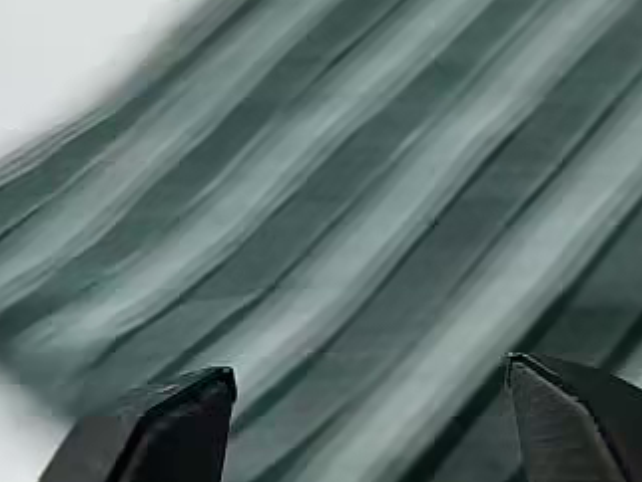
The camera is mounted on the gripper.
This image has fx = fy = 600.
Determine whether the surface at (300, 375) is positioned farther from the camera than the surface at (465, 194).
no
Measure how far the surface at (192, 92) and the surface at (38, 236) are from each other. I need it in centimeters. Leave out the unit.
7.9
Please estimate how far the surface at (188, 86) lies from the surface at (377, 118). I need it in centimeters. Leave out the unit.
7.8
